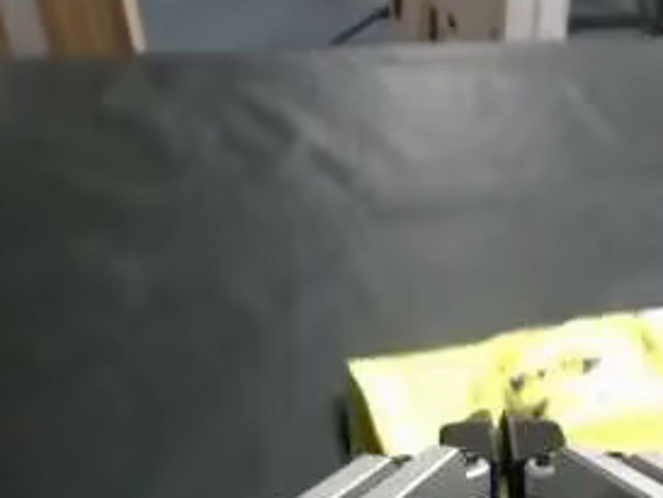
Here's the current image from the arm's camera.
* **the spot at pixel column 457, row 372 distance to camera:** 13 in.
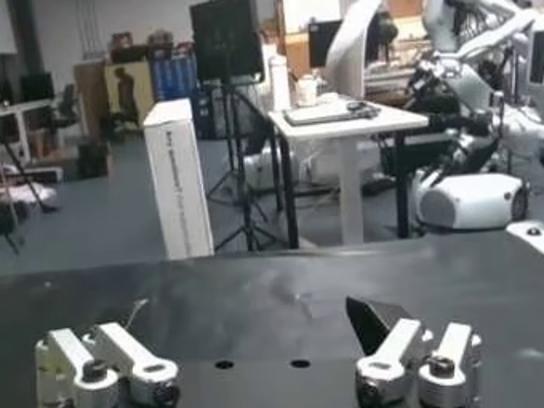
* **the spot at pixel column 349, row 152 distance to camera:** 59 in.
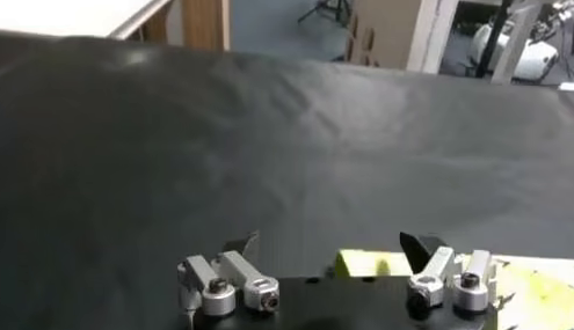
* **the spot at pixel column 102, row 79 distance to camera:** 17 in.
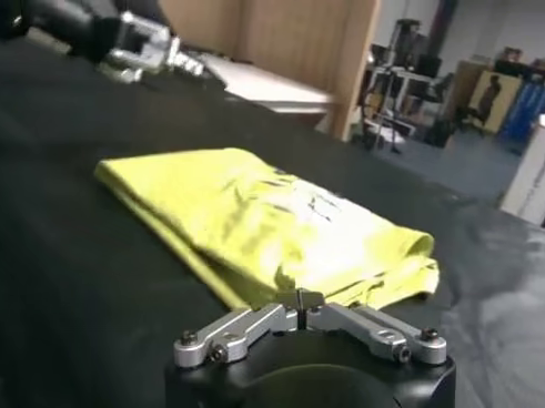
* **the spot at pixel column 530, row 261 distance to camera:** 17 in.
